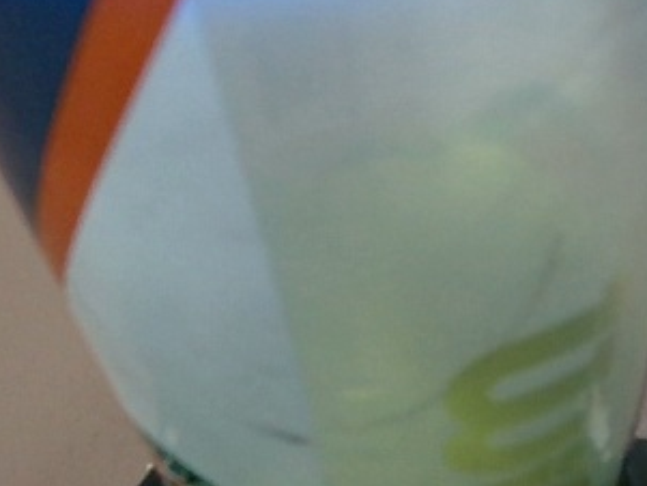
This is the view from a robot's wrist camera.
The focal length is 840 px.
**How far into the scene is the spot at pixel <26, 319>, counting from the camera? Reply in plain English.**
Judging by eye, the spot at pixel <26, 319> is 28.3 cm from the camera.

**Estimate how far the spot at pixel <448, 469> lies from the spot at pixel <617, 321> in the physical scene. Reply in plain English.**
distance from the spot at pixel <617, 321> to the spot at pixel <448, 469> is roughly 3.5 cm

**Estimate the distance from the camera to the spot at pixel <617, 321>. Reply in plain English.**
Relative to the camera, the spot at pixel <617, 321> sits at a depth of 11.5 cm.

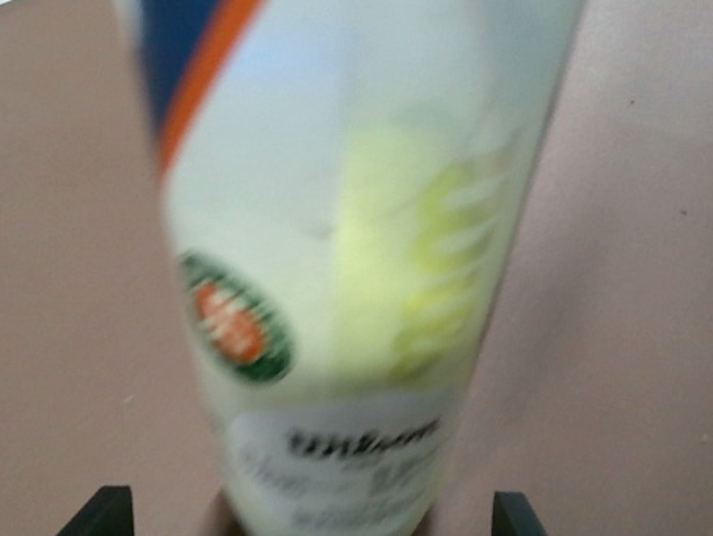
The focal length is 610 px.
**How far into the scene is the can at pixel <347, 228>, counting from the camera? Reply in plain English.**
Judging by eye, the can at pixel <347, 228> is 9.6 cm from the camera.

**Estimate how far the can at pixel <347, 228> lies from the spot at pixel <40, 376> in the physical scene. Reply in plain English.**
distance from the spot at pixel <40, 376> to the can at pixel <347, 228> is roughly 19.8 cm

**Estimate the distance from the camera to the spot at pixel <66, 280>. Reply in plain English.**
Relative to the camera, the spot at pixel <66, 280> sits at a depth of 28.1 cm.

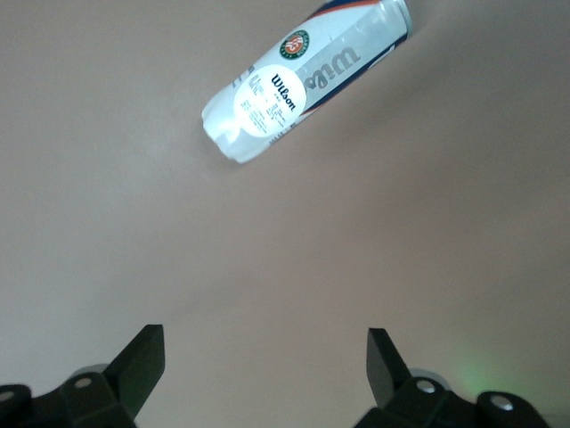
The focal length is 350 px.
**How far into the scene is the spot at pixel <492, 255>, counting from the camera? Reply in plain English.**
Judging by eye, the spot at pixel <492, 255> is 45.6 cm from the camera.

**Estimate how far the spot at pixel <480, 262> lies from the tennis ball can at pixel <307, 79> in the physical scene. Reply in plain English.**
distance from the tennis ball can at pixel <307, 79> to the spot at pixel <480, 262> is roughly 33.8 cm

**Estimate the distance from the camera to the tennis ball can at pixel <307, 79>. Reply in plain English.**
Relative to the camera, the tennis ball can at pixel <307, 79> sits at a depth of 31.3 cm.

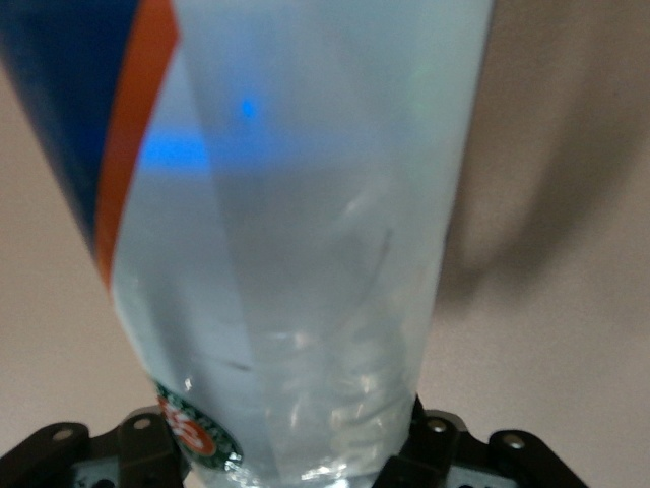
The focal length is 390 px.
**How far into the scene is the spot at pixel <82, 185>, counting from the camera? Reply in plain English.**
Judging by eye, the spot at pixel <82, 185> is 12.7 cm from the camera.

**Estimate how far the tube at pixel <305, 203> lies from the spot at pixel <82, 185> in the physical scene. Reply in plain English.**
distance from the spot at pixel <82, 185> to the tube at pixel <305, 203> is roughly 8.6 cm

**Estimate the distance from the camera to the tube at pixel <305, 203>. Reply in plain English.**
Relative to the camera, the tube at pixel <305, 203> sits at a depth of 8.7 cm.

